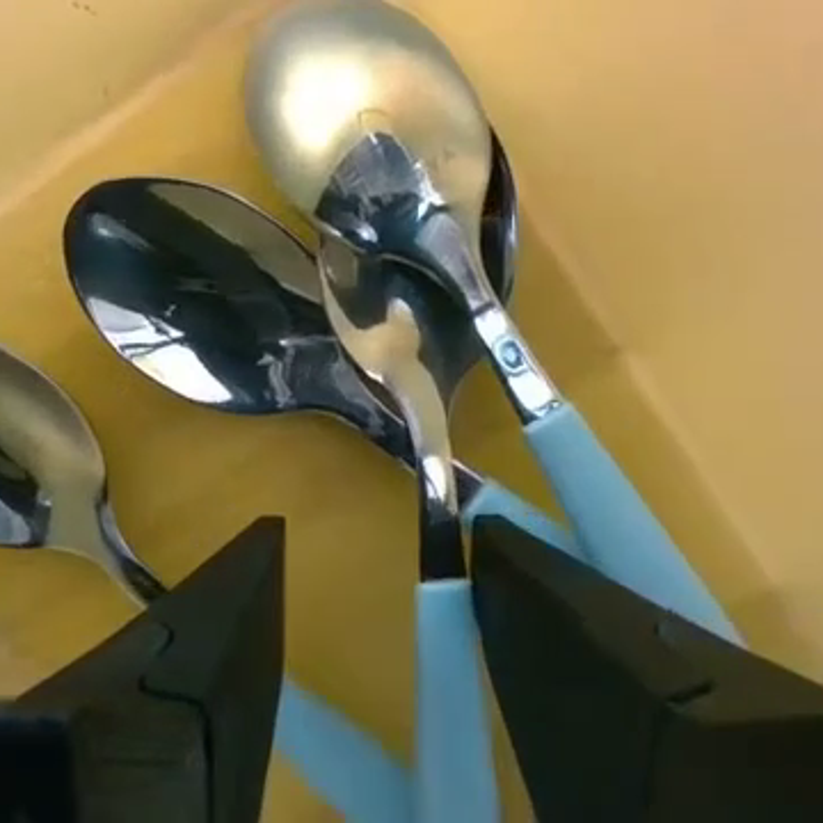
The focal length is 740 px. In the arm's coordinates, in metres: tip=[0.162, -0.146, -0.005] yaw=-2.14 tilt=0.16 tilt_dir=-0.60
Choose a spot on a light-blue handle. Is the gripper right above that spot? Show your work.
Light-blue handle: pixel (437, 666)
Spot straight below the gripper: (379, 530)
Offset right in the picture ≈ 0.006 m
Offset up in the picture ≈ -0.011 m
Picture right, in the arm's axes = (cos(yaw), sin(yaw)) = (cos(-2.14), sin(-2.14)) = (-0.539, -0.842)
Picture up, in the arm's axes = (-sin(yaw), cos(yaw)) = (0.842, -0.539)
Move = offset right * picture right + offset up * picture up = 0.006 * (-0.539, -0.842) + (-0.011) * (0.842, -0.539) = (-0.012, 0.001) m
Target = tip + move = (0.162, -0.146) + (-0.012, 0.001) = (0.150, -0.145) m
Distance to move = sqrt((-0.012)^2 + 0.001^2) = 0.012 m
Lined up (within 0.02 m)? 0.012 < 0.02, so yes
